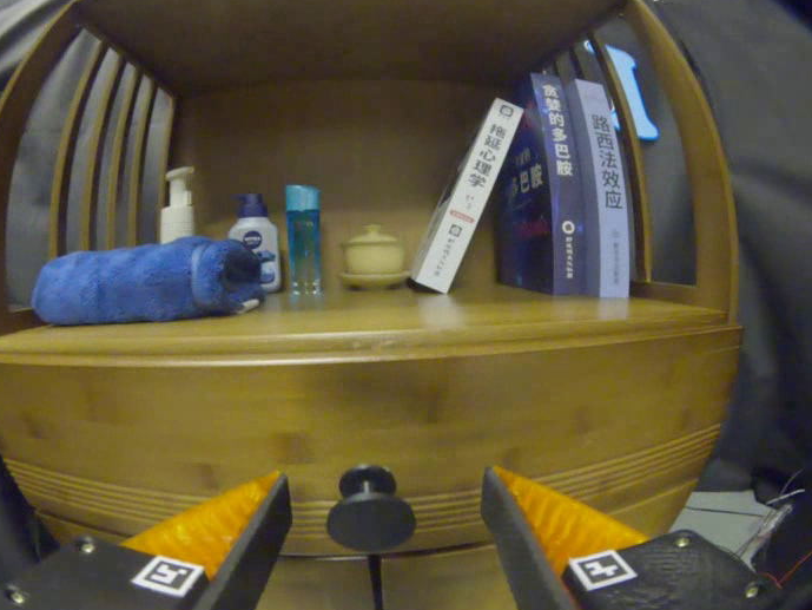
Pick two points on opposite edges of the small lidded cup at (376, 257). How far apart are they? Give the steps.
Physical size ≈ 6.8 cm
Opposite edges: (344, 257), (406, 257)
Size in pixels = 406 − 344 = 62 px
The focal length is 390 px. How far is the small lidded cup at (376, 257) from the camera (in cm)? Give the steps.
Depth = focal length × physical size / size in pixels = 390 × 6.8 / 62 = 42.8 cm
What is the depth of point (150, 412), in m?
0.157
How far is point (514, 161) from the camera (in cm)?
39.3
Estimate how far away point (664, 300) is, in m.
0.279
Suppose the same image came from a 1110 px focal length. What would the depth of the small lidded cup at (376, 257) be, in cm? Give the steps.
Depth = focal length × physical size / size in pixels = 1110 × 6.8 / 62 = 121.7 cm
